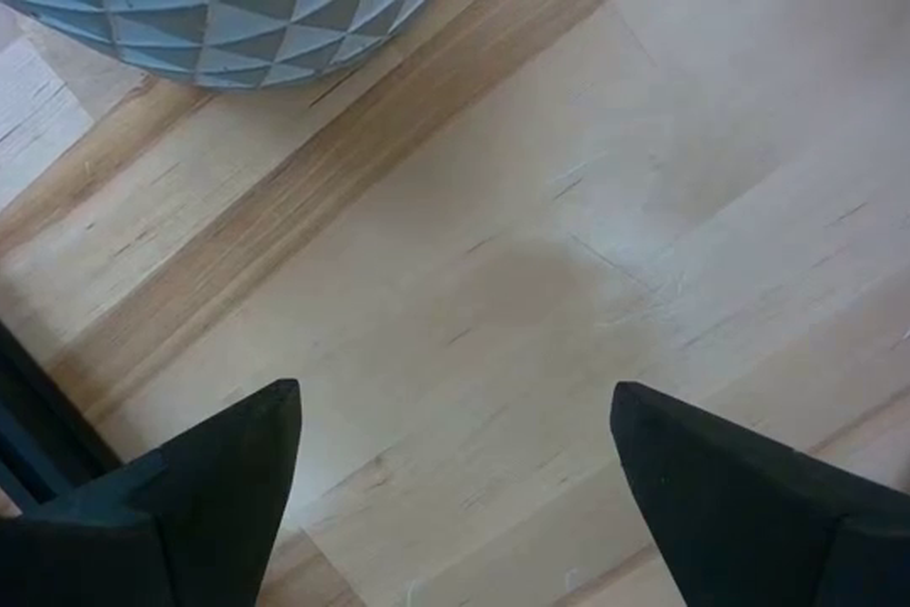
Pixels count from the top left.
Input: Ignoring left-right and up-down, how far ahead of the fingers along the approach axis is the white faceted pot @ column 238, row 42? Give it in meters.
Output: 0.024
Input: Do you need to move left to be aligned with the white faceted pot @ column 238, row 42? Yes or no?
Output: yes
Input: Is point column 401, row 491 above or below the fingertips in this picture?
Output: below
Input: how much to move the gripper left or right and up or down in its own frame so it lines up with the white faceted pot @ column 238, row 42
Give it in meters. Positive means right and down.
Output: [-0.045, -0.069]
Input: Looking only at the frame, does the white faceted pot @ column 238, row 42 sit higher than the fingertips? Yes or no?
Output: yes
